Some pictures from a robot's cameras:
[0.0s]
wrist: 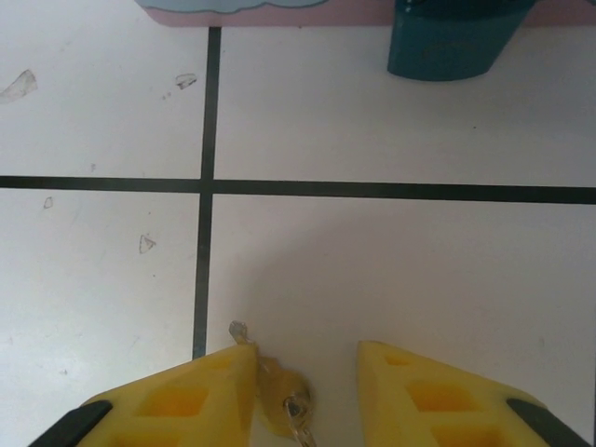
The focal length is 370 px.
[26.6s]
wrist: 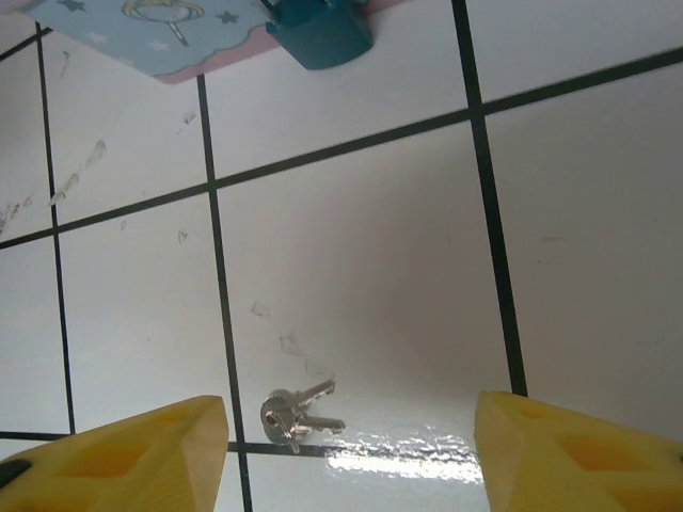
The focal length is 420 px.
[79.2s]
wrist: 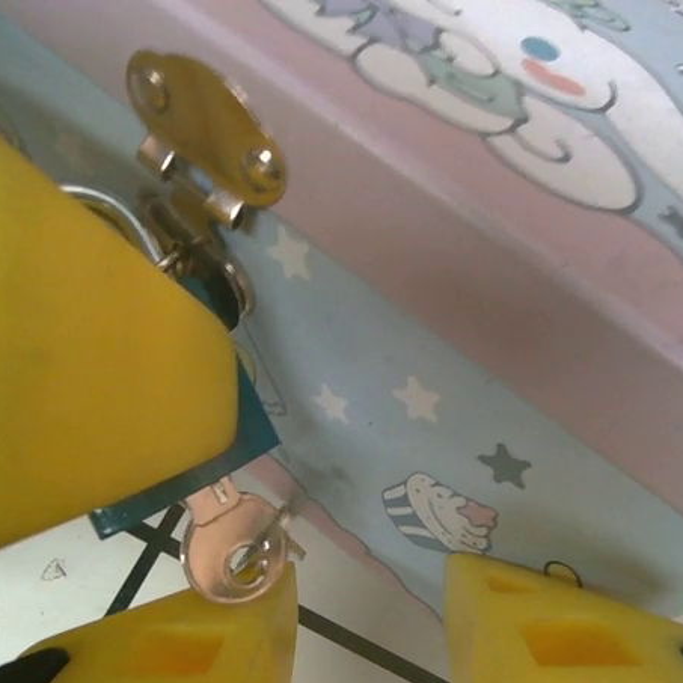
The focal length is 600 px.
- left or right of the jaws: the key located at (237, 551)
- Left
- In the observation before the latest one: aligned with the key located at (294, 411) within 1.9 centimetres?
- No
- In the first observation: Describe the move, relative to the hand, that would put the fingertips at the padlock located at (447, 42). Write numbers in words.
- Three centimetres to the right / seven centimetres up / two centimetres forward
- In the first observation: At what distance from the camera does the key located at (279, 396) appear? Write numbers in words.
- Ten centimetres
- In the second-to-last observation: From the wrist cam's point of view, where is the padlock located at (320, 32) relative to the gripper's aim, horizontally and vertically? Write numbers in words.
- One centimetre to the left / eight centimetres up
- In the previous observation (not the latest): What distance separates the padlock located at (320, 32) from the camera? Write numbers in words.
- Twelve centimetres
